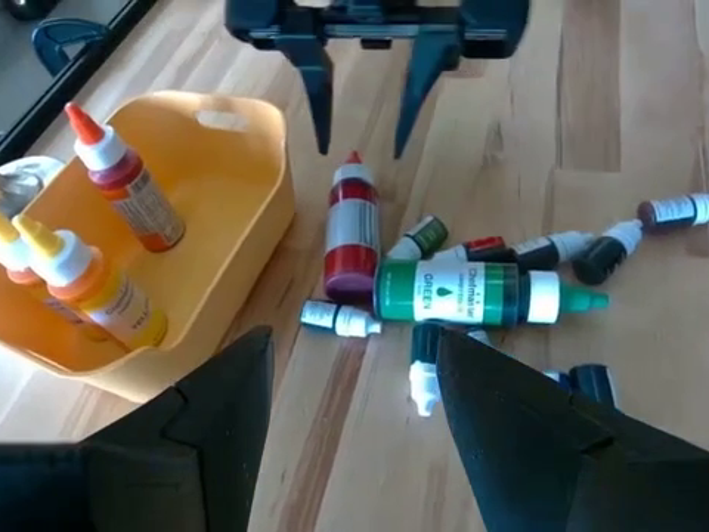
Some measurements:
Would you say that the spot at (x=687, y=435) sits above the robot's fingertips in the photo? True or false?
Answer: False.
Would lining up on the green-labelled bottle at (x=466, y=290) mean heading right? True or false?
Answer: true
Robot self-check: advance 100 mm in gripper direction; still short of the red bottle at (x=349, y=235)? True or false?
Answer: true
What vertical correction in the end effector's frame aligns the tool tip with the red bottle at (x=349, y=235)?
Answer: For the arm to point straight at the red bottle at (x=349, y=235), its up/down shift in the gripper's own frame is 26 mm down.
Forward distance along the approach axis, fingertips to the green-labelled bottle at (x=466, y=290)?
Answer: Something like 146 mm.
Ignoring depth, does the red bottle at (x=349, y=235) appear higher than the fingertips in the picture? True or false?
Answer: True.
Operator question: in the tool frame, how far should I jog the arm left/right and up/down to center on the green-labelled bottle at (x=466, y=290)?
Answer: Go 68 mm to the right and 44 mm down.
